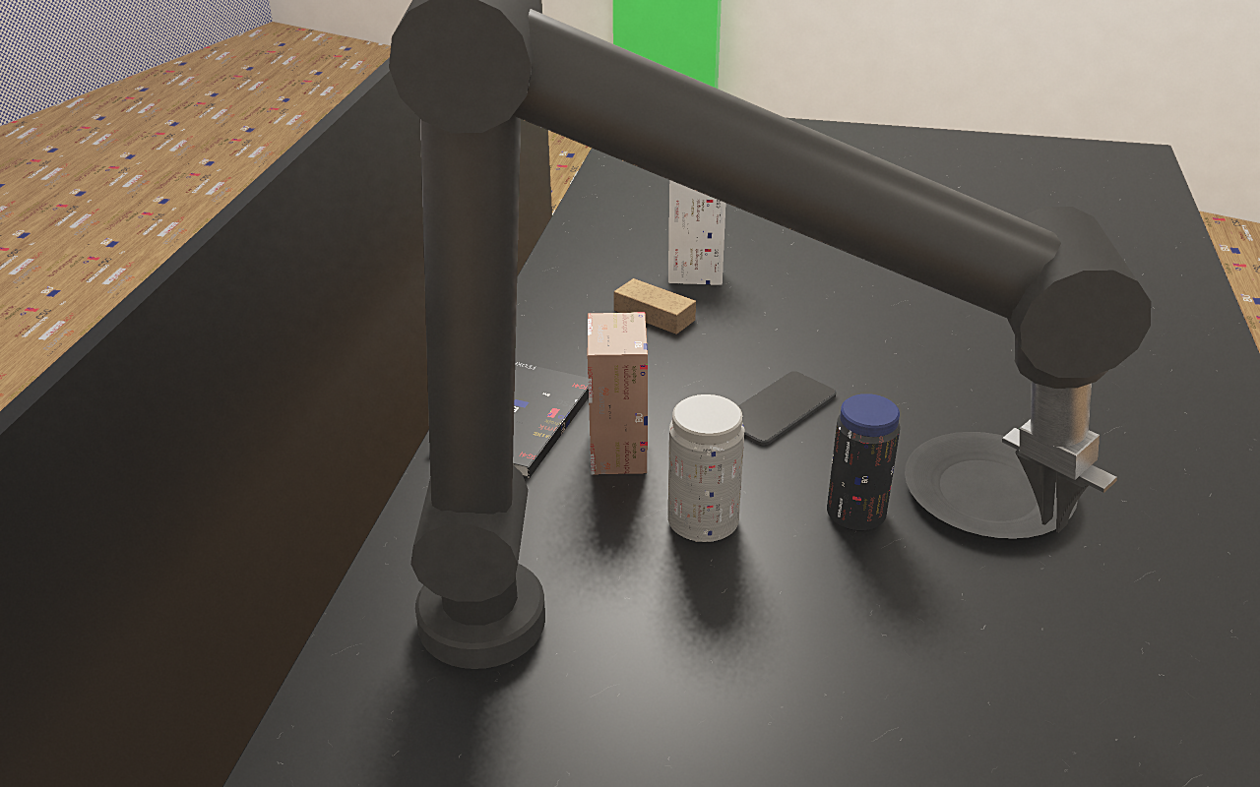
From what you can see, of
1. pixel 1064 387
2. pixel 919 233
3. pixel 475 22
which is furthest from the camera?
pixel 1064 387

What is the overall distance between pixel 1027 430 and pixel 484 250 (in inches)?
19.56

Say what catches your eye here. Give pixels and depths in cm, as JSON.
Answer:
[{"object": "box", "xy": [695, 237], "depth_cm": 169.3}, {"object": "jar", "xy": [705, 467], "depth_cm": 120.9}]

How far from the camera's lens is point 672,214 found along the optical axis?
167.5 cm

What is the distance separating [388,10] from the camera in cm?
468.1

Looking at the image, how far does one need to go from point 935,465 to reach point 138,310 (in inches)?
34.40

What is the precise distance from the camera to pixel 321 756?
41.26 inches

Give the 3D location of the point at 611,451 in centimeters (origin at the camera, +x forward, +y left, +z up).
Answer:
(135.2, 2.1, -6.6)

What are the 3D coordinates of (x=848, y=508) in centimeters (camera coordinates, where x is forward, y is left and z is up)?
(126.9, -23.6, -12.4)

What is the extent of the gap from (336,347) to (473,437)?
56.4 cm

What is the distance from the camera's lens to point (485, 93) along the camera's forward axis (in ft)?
2.65

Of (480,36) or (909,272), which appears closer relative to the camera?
(480,36)

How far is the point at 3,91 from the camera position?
4.07m

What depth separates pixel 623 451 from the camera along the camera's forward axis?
4.439ft

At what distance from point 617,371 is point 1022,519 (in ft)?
1.56

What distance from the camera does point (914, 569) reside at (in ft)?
4.07

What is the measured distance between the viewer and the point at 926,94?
12.275ft
